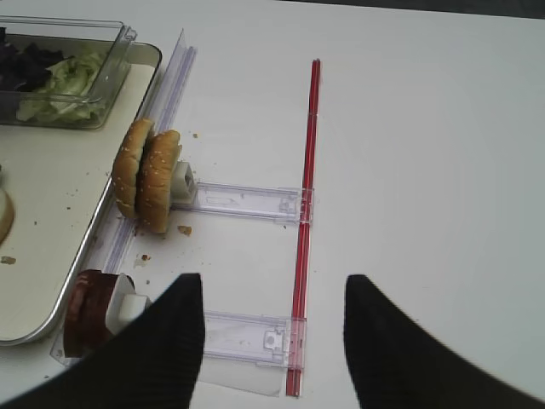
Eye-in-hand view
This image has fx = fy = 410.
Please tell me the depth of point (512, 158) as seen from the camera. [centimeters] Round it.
~44 centimeters
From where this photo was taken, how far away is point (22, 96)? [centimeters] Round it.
~42 centimeters
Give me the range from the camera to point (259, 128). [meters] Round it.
~0.46 meters
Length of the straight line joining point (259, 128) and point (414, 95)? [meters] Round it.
~0.19 meters
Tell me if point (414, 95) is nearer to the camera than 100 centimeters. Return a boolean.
true
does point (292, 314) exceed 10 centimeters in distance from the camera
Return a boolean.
true
